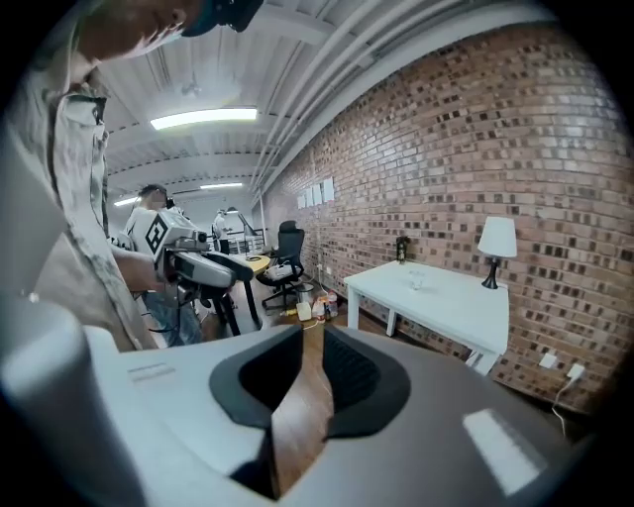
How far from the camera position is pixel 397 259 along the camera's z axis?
1084 mm

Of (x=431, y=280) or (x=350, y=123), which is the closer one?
(x=431, y=280)

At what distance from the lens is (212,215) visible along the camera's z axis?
14.384 ft

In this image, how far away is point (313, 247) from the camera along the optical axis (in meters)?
2.50

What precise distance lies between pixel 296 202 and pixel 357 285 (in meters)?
2.38

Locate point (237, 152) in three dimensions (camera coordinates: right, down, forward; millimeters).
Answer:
(-1993, -2435, 3041)

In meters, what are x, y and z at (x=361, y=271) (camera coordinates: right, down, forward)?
(0.469, 0.222, 1.587)

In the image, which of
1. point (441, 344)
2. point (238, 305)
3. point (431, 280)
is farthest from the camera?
point (238, 305)

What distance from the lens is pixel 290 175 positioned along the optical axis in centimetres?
286.8

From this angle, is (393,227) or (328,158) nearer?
(393,227)

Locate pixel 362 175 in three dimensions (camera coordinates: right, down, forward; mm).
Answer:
(427, -736, 1331)

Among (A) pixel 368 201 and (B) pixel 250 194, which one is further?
(B) pixel 250 194

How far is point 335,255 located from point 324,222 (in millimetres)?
498

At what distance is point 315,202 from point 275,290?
4.940ft

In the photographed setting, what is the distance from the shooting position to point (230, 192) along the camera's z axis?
4.51 meters

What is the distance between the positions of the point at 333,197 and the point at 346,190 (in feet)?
0.85

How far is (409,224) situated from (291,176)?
8.341 feet

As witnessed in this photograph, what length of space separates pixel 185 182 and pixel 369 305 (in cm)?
589.7

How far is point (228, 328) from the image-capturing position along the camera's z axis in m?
1.48

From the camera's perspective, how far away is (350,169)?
145.2 centimetres

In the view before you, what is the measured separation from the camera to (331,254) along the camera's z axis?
2051 millimetres

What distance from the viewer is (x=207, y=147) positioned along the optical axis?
2409mm

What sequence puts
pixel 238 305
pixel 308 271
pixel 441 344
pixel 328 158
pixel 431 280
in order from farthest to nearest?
pixel 308 271 > pixel 238 305 > pixel 328 158 > pixel 441 344 > pixel 431 280
